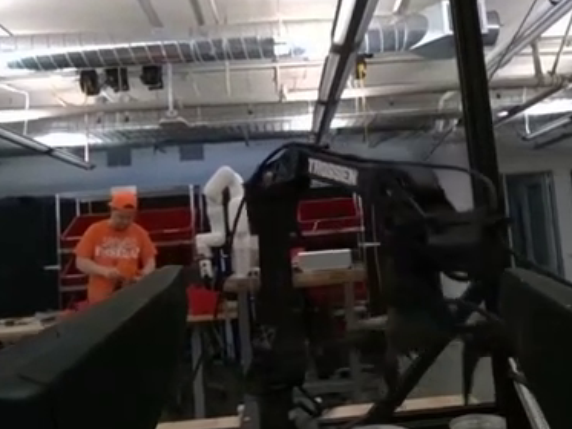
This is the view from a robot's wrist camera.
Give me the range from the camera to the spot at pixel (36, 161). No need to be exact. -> Approximately 17 feet.
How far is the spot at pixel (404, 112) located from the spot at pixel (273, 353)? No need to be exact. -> Approximately 15 feet.
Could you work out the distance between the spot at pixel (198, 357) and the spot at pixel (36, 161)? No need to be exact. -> Approximately 10 feet.
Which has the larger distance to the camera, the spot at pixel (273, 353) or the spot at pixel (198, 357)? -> The spot at pixel (198, 357).
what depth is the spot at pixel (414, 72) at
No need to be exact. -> Approximately 15 feet.
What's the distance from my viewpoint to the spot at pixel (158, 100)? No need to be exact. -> Approximately 15 feet.
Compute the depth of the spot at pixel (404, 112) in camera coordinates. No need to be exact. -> Approximately 16 feet.
